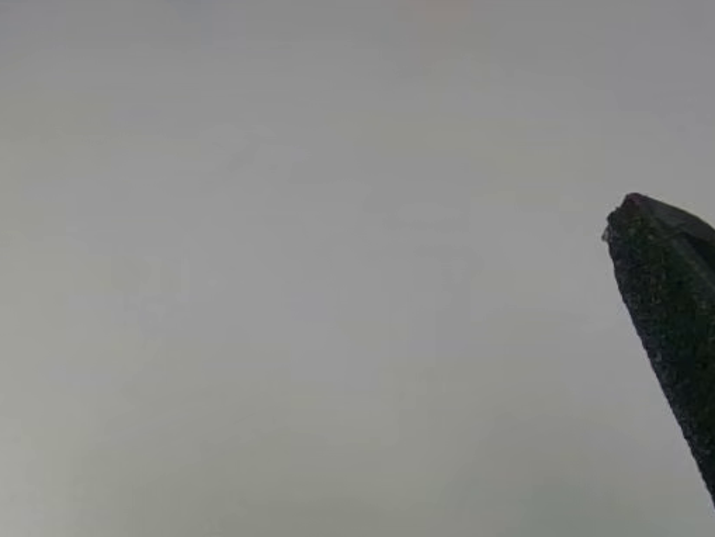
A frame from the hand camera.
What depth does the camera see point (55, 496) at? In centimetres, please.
Around 24.3 cm.
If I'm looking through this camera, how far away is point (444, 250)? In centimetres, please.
I'd say 33.2 cm.
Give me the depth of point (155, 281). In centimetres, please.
Roughly 30.7 cm from the viewpoint.
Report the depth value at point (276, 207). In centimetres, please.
The camera is 34.2 cm from point (276, 207).
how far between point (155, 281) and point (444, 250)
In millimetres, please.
About 103 mm.
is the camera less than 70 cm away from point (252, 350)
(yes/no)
Yes
